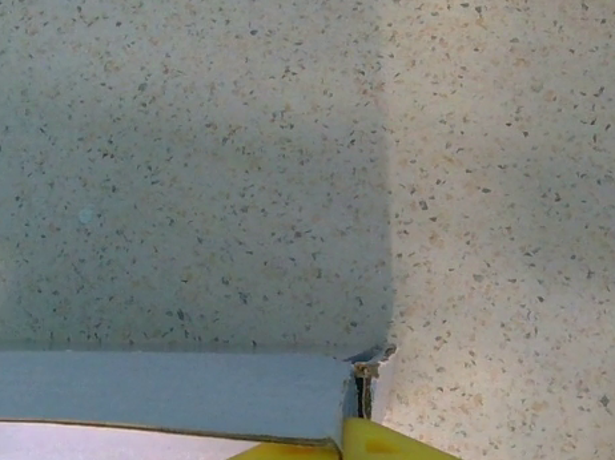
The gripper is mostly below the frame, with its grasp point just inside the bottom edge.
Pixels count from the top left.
[INFO] the box near <41, 435> sideways distance from gripper: 5.9 centimetres to the left.
